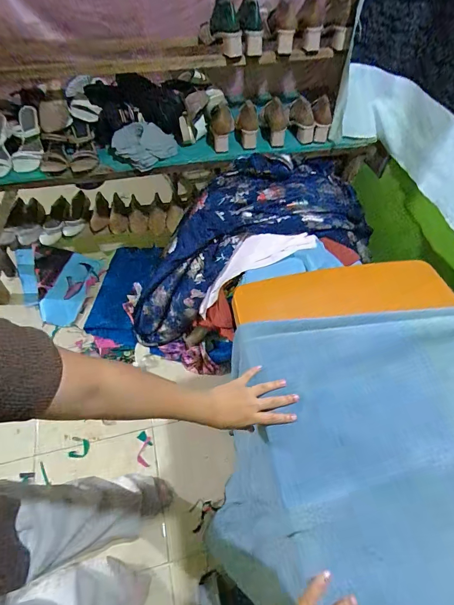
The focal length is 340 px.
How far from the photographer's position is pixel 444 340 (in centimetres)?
64.6

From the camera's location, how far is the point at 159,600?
3.092 ft

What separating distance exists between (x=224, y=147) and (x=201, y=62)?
0.249 m

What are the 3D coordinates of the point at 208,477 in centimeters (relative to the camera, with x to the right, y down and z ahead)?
(-6.1, 57.3, 111.4)

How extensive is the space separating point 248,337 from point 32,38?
1.223 meters

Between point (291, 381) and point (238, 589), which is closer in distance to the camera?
point (291, 381)

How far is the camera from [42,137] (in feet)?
3.538

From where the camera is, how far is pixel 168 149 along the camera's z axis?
1.135 m

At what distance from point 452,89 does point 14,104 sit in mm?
1365

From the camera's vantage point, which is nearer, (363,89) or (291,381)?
(291,381)

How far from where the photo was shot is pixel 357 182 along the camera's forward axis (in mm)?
1376

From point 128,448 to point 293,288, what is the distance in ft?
2.773

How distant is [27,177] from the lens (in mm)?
1083

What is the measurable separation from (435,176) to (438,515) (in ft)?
3.107

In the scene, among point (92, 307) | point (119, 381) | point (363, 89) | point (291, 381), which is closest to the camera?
point (119, 381)

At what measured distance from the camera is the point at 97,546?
3.155 feet

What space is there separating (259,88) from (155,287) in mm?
833

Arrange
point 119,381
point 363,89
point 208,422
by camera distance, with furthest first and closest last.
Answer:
point 363,89
point 208,422
point 119,381

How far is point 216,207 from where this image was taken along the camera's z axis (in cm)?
112.7

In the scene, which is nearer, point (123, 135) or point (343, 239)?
point (343, 239)

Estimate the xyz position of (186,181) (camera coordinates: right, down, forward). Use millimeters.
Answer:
(-223, -668, 1880)

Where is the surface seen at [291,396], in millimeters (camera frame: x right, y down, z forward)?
(107, 156, 565)

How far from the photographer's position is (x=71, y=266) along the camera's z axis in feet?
5.231
